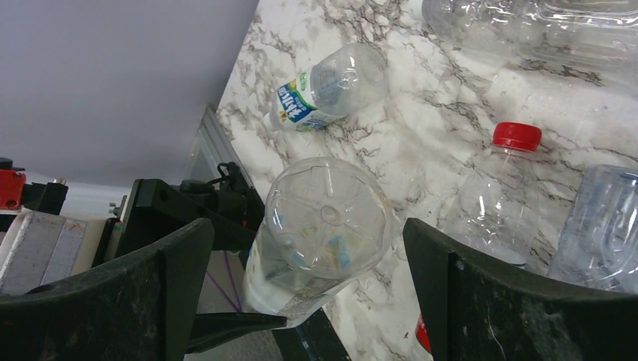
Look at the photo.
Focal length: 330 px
Q: If the wrist rolled 180 degrees so the camera is upside down, would the red cap @ (517, 135) show up to the right or left of the bottle @ (341, 84)?
A: left
Q: If an ultrasonic sensor beside the lens pinged both, which echo would return first: the red cap @ (517, 135) or the bottle @ (341, 84)?
A: the red cap
Q: If a robot told to pick up whichever of the bottle @ (341, 84) or the red cap @ (517, 135) is on the right grabbed the wrong one, which did it grab?
A: the bottle
Q: If a fog effect that thickens with distance were added to this image, which of the bottle @ (341, 84) or the red cap @ (517, 135) would look more washed out?
A: the bottle
